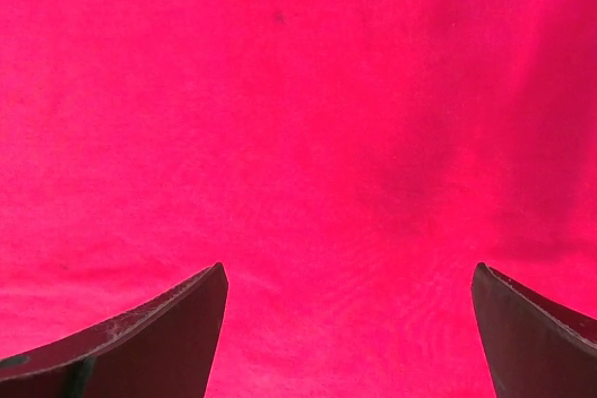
does the cloth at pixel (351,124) fall within 4 centimetres of gripper tips
(yes/no) No.
